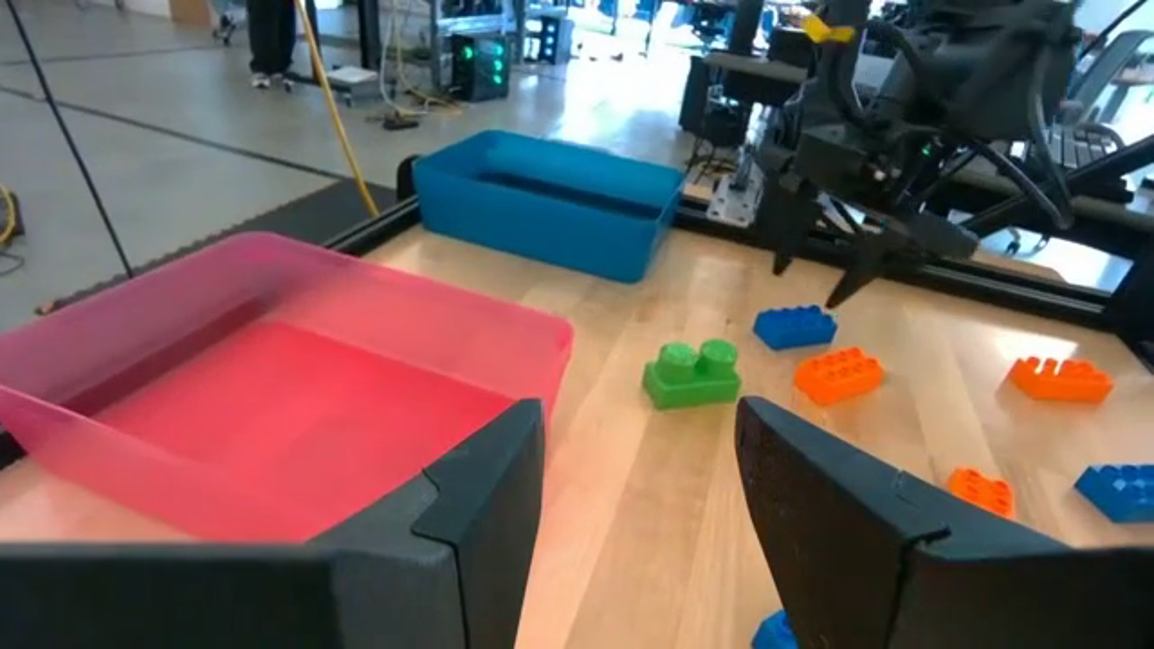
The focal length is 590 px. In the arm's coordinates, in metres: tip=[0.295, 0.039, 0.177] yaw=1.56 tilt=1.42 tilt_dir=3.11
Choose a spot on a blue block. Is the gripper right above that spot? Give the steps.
Blue block: at (1115, 485)
Going straight down, the gripper lands: below the image
Gap right in the image ≈ 0.353 m
Gap up in the image ≈ 0.190 m
Image right, in the arm's axes = (cos(yaw), sin(yaw)) = (cos(1.56), sin(1.56)) = (0.011, 1.000)
Image up, in the arm's axes = (-sin(yaw), cos(yaw)) = (-1.000, 0.011)
Move = gap right * image right + gap up * image up = 0.353 * (0.011, 1.000) + 0.190 * (-1.000, 0.011) = (-0.186, 0.355) m
Target = tip + move = (0.295, 0.039) + (-0.186, 0.355) = (0.109, 0.394) m
Length of the move = sqrt((-0.186)^2 + 0.355^2) = 0.401 m
Lined up (within 0.02 m)? 0.401 >= 0.02, so no
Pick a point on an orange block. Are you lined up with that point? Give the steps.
Orange block: at (839, 375)
Going straight down, the gripper lands: below the image
Gap right in the image ≈ 0.205 m
Gap up in the image ≈ 0.283 m
Image right, in the arm's axes = (cos(yaw), sin(yaw)) = (cos(1.56), sin(1.56)) = (0.011, 1.000)
Image up, in the arm's axes = (-sin(yaw), cos(yaw)) = (-1.000, 0.011)
Move = gap right * image right + gap up * image up = 0.205 * (0.011, 1.000) + 0.283 * (-1.000, 0.011) = (-0.281, 0.208) m
Target = tip + move = (0.295, 0.039) + (-0.281, 0.208) = (0.014, 0.247) m
Length of the move = sqrt((-0.281)^2 + 0.208^2) = 0.350 m
Lined up (within 0.02 m)? 0.350 >= 0.02, so no
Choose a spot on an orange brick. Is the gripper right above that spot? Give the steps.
Orange brick: at (992, 487)
Going straight down, the gripper lands: below the image
Gap right in the image ≈ 0.260 m
Gap up in the image ≈ 0.174 m
Image right, in the arm's axes = (cos(yaw), sin(yaw)) = (cos(1.56), sin(1.56)) = (0.011, 1.000)
Image up, in the arm's axes = (-sin(yaw), cos(yaw)) = (-1.000, 0.011)
Move = gap right * image right + gap up * image up = 0.260 * (0.011, 1.000) + 0.174 * (-1.000, 0.011) = (-0.171, 0.262) m
Target = tip + move = (0.295, 0.039) + (-0.171, 0.262) = (0.124, 0.301) m
Length of the move = sqrt((-0.171)^2 + 0.262^2) = 0.313 m
Lined up (within 0.02 m)? 0.313 >= 0.02, so no
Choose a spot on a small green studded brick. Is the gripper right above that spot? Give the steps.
Small green studded brick: at (691, 377)
Going straight down, the gripper lands: below the image
Gap right in the image ≈ 0.086 m
Gap up in the image ≈ 0.257 m
Image right, in the arm's axes = (cos(yaw), sin(yaw)) = (cos(1.56), sin(1.56)) = (0.011, 1.000)
Image up, in the arm's axes = (-sin(yaw), cos(yaw)) = (-1.000, 0.011)
Move = gap right * image right + gap up * image up = 0.086 * (0.011, 1.000) + 0.257 * (-1.000, 0.011) = (-0.256, 0.089) m
Target = tip + move = (0.295, 0.039) + (-0.256, 0.089) = (0.039, 0.128) m
Length of the move = sqrt((-0.256)^2 + 0.089^2) = 0.271 m
Lined up (within 0.02 m)? 0.271 >= 0.02, so no
